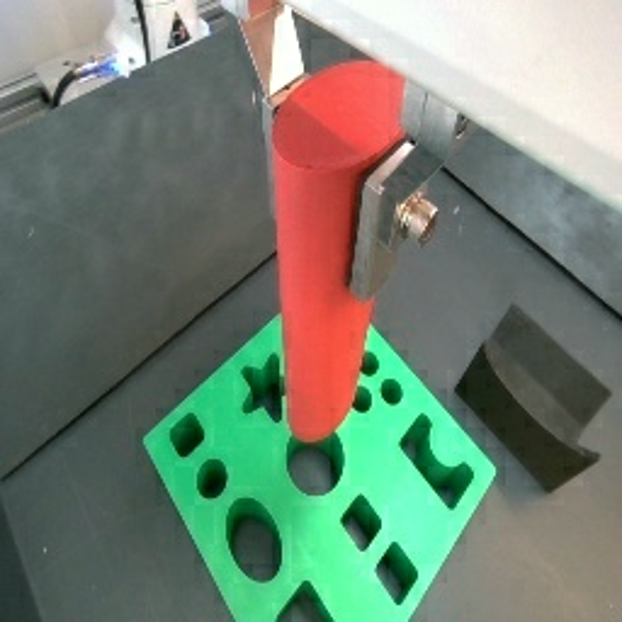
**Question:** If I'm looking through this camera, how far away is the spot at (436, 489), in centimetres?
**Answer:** 37.9

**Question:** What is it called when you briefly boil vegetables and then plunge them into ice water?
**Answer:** Blanching

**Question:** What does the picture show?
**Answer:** The picture shows a gripper holding a red cylinder over a green board full of shaped cut-outs.

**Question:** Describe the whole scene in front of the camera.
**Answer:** A metal gripper holds a red cylinder above a green board with holes of various shapes. A dark block with a curved face rests on the grey surface to the right. Dark grey panels stand behind the work area, with part of some white equipment at the top left.

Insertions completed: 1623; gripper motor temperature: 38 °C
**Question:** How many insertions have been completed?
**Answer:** 1623 insertions have been completed.

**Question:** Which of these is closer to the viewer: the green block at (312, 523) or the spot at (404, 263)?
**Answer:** green block at (312, 523)

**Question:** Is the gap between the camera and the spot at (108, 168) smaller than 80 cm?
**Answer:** yes

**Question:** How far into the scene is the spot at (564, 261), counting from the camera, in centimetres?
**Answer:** 52.7

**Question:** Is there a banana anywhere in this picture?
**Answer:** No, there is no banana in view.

